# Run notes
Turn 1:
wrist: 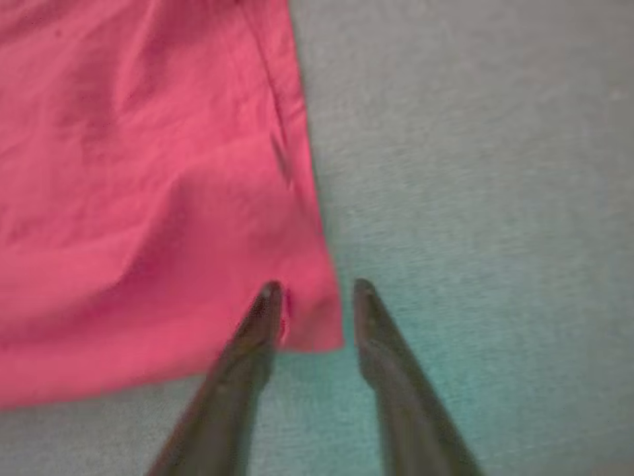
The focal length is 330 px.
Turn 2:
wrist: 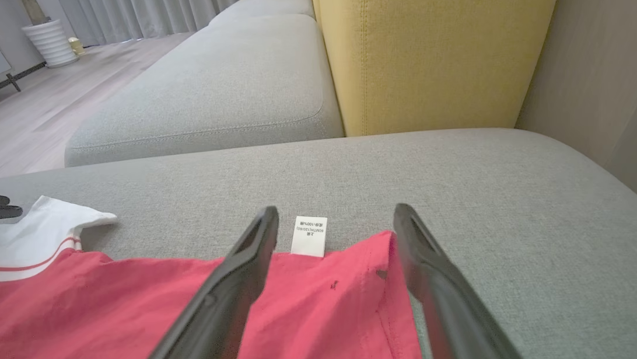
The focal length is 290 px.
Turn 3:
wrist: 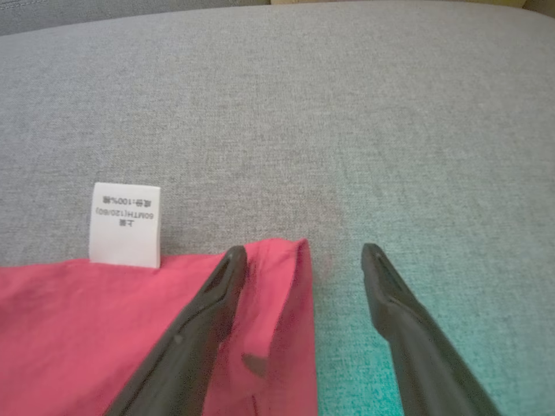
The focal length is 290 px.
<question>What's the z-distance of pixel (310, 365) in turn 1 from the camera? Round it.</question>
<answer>5 inches</answer>
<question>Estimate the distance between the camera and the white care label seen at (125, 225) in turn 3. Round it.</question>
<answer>4 inches</answer>
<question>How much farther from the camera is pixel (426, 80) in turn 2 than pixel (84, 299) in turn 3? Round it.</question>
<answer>13 inches</answer>
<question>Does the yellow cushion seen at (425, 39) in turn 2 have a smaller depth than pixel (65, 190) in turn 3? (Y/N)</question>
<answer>N</answer>
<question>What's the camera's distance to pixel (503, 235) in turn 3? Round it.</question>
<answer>5 inches</answer>
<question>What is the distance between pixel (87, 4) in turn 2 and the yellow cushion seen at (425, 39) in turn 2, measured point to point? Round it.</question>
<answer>165 inches</answer>
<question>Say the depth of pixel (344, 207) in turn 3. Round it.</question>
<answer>5 inches</answer>
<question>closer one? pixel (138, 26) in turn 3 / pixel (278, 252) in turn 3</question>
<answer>pixel (278, 252) in turn 3</answer>
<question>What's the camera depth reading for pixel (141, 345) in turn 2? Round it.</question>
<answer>7 inches</answer>
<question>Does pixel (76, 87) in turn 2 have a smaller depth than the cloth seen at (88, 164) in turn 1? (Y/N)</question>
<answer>N</answer>
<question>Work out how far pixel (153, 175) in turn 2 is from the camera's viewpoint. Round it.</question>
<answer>14 inches</answer>
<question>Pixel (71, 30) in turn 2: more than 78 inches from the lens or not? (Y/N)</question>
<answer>Y</answer>
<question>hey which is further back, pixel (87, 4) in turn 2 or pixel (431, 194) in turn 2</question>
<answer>pixel (87, 4) in turn 2</answer>
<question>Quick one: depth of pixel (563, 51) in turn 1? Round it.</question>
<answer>6 inches</answer>
